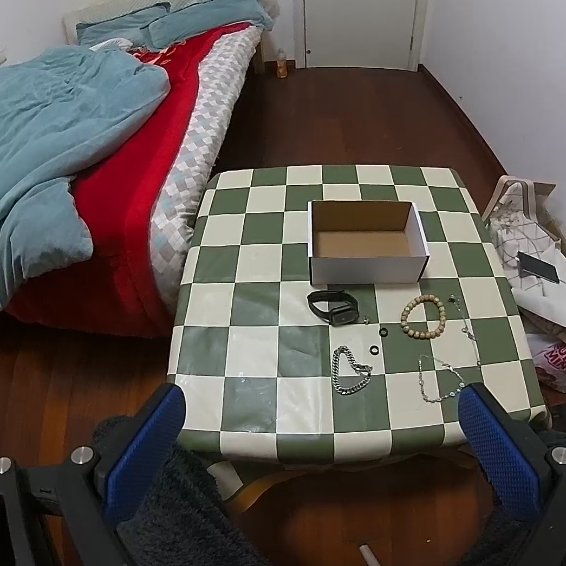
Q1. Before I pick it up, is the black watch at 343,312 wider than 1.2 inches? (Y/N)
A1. Y

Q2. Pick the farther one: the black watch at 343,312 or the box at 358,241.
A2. box

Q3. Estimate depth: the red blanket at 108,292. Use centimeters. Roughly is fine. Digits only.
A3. 62

